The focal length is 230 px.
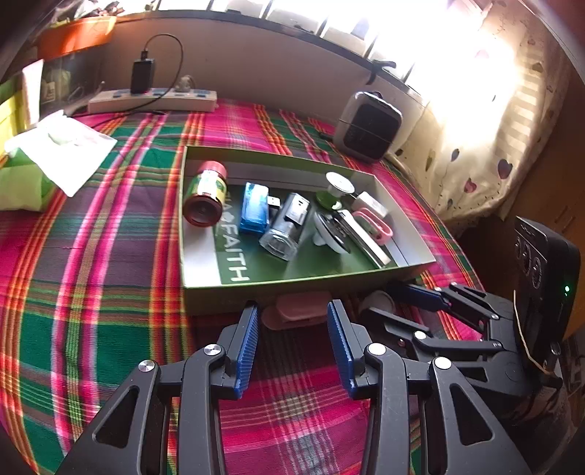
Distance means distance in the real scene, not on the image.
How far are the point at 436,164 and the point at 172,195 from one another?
25.84 inches

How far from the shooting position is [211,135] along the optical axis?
0.892 feet

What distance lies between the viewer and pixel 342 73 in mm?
442

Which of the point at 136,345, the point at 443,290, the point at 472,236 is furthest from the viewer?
the point at 472,236

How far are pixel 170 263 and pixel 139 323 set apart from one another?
1.94 inches

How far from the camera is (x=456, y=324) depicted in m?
0.215

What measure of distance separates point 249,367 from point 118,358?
0.084 metres

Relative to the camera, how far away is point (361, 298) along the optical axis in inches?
7.34

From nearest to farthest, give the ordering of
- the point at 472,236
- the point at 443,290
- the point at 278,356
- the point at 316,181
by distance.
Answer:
the point at 278,356, the point at 443,290, the point at 316,181, the point at 472,236

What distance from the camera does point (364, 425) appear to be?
0.114m

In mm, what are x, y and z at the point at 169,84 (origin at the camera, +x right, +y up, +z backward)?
(-299, 403, -382)

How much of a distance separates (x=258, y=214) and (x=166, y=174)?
11.2 centimetres

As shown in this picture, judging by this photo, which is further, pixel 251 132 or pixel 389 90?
pixel 389 90

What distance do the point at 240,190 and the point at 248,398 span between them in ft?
0.603

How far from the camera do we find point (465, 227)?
786 mm

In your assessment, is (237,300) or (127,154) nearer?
(237,300)

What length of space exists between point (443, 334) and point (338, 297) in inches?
5.69

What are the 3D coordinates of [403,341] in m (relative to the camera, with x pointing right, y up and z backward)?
(0.074, -0.061, -0.127)

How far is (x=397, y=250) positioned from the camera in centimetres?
25.6

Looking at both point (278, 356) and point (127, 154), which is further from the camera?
point (127, 154)

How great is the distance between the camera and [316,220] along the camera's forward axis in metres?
0.192

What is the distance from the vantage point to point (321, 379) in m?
0.130

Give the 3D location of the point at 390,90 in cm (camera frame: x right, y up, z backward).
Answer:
(28.0, 45.0, -47.9)
